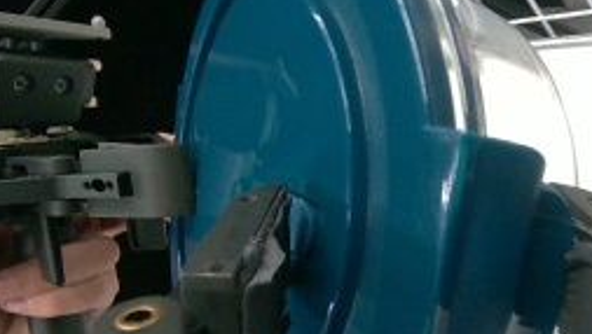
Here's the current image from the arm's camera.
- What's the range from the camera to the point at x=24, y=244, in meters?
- It's roughly 0.220 m from the lens.
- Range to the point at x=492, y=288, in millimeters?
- I'd say 67 mm.
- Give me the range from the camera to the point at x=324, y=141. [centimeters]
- Around 9.5 cm.
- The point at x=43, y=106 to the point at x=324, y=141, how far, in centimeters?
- Approximately 17.9 cm.
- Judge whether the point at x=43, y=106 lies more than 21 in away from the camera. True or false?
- false
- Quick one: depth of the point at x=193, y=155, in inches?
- 7.9 in or so.
